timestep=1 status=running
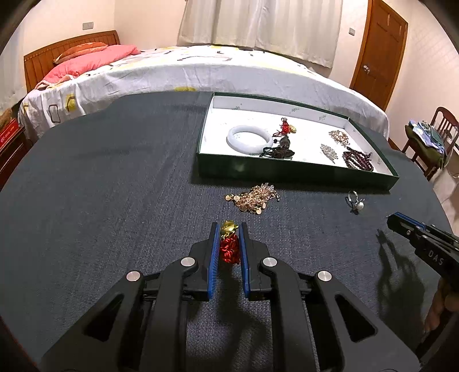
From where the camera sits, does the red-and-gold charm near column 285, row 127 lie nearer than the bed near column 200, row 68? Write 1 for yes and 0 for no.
1
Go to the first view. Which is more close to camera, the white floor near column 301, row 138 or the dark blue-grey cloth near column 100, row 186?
the dark blue-grey cloth
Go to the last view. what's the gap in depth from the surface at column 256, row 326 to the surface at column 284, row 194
95 mm
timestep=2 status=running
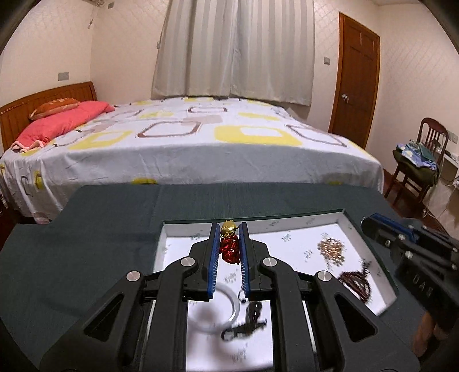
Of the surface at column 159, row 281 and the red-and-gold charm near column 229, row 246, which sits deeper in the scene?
the red-and-gold charm near column 229, row 246
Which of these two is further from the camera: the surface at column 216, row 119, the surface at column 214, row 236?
the surface at column 216, row 119
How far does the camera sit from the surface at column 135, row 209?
329 mm
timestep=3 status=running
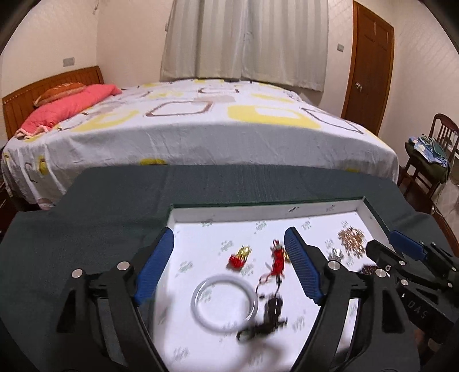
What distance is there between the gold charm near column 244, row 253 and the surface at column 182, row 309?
102 mm
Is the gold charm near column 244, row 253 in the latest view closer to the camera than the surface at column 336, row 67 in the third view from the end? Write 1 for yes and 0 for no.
1
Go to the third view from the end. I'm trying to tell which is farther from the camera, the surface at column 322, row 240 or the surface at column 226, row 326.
the surface at column 322, row 240
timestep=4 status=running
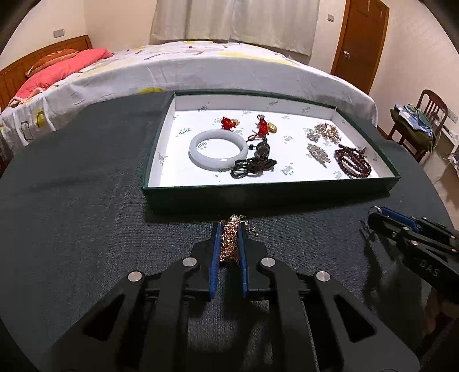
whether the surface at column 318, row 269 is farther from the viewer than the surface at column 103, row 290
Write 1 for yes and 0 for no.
1
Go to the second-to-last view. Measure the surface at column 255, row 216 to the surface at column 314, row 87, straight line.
1854 mm
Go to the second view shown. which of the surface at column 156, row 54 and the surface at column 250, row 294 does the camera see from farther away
the surface at column 156, row 54
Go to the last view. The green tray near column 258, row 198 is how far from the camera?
146 mm
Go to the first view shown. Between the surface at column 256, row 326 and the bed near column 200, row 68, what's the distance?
610 mm
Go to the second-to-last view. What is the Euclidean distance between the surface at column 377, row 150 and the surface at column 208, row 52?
1570 mm
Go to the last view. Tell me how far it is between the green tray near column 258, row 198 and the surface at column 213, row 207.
38 mm
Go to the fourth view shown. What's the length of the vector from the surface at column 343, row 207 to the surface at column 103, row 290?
247 mm
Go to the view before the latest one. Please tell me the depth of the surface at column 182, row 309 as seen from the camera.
148 mm
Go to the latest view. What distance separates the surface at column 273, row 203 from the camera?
156 mm
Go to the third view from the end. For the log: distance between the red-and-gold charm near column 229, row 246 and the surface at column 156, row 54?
2001 mm
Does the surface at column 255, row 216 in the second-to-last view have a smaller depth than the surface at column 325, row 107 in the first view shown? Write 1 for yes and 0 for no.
1
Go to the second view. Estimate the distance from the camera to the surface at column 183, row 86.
1521 mm
